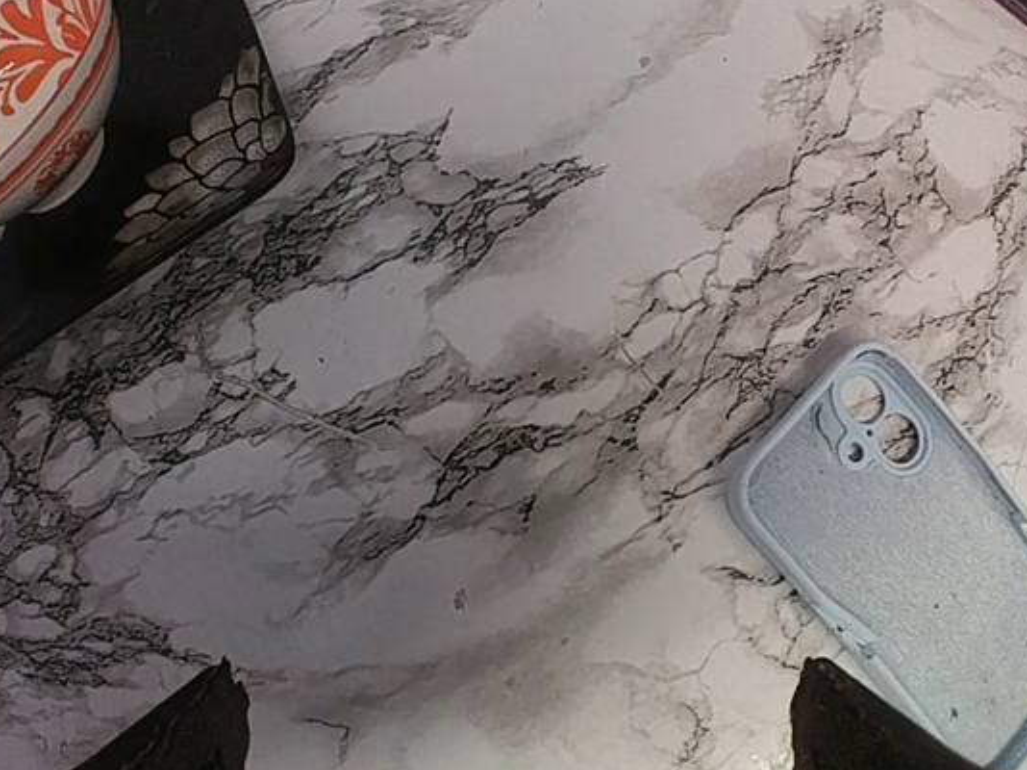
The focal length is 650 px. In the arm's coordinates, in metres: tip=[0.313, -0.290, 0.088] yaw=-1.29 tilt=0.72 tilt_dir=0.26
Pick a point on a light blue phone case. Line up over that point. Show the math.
Light blue phone case: at (874, 503)
Going straight down, the gripper lands at: (515, 647)
Offset right in the picture ≈ 0.112 m
Offset up in the picture ≈ 0.034 m
Picture right, in the arm's axes = (cos(yaw), sin(yaw)) = (cos(-1.29), sin(-1.29)) = (0.277, -0.961)
Picture up, in the arm's axes = (-sin(yaw), cos(yaw)) = (0.961, 0.277)
Move = offset right × picture right + offset up × picture up = 0.112 × (0.277, -0.961) + 0.034 × (0.961, 0.277) = (0.064, -0.098) m
Goal = tip + move = (0.313, -0.290) + (0.064, -0.098) = (0.377, -0.388) m
Length of the move = √(0.064² + (-0.098)²) = 0.117 m
Already lined up (within 0.02 m)? 0.117 ≥ 0.02, so no
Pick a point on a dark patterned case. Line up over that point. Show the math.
Dark patterned case: at (199, 128)
Going straight down, the gripper lands at: (515, 647)
Offset right in the picture ≈ -0.112 m
Offset up in the picture ≈ 0.171 m
Picture right, in the arm's axes = (cos(yaw), sin(yaw)) = (cos(-1.29), sin(-1.29)) = (0.277, -0.961)
Picture up, in the arm's axes = (-sin(yaw), cos(yaw)) = (0.961, 0.277)
Move = offset right × picture right + offset up × picture up = -0.112 × (0.277, -0.961) + 0.171 × (0.961, 0.277) = (0.133, 0.155) m
Goal = tip + move = (0.313, -0.290) + (0.133, 0.155) = (0.446, -0.135) m
Length of the move = √(0.133² + 0.155²) = 0.204 m
Already lined up (within 0.02 m)? 0.204 ≥ 0.02, so no
